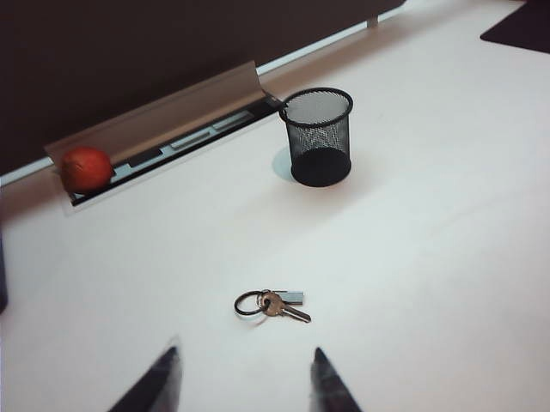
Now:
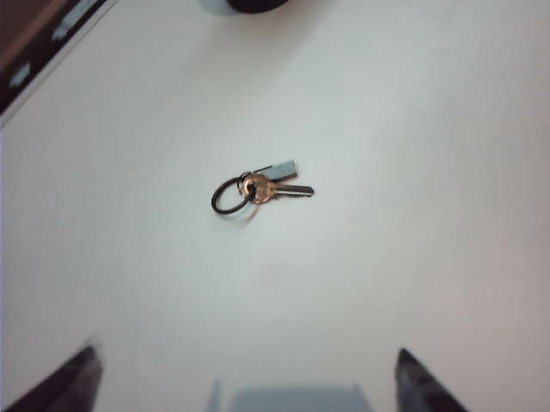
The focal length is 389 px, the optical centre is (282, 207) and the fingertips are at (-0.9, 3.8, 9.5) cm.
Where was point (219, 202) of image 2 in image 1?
[240, 304]
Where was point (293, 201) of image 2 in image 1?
[294, 322]
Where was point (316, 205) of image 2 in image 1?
[309, 329]
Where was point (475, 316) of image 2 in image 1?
out of view
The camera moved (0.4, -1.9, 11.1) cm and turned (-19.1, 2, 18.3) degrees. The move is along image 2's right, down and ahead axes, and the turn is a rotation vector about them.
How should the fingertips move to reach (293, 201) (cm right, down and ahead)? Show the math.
Same point in image 1: (294, 322)
Lens distortion: small, but the shift is too small to rely on once the turn is undone
Depth by eye ~ 28.6 cm
Right of the camera = (x - centre x) * depth / focal length = (293 - 282) * 28.6 / 389 = 0.8 cm
Down from the camera = (y - centre y) * depth / focal length = (201 - 207) * 28.6 / 389 = -0.4 cm
Offset = (right, down, depth) - fingertips = (0.8, -0.4, 28.6) - (-0.9, 3.8, 9.5) = (1.7, -4.2, 19.1) cm
Would the fingertips close on that exact spot? no
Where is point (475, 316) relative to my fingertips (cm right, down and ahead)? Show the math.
Same point in image 1: out of view, so can't triangulate
Depth by eye ~ 22.3 cm
Right of the camera = (x - centre x) * depth / focal length = (475 - 282) * 22.3 / 389 = 11.1 cm
Down from the camera = (y - centre y) * depth / focal length = (316 - 207) * 22.3 / 389 = 6.2 cm
Offset = (right, down, depth) - fingertips = (11.1, 6.2, 22.3) - (-0.9, 3.8, 9.5) = (12.0, 2.4, 12.8) cm
Would the fingertips close on that exact spot? no
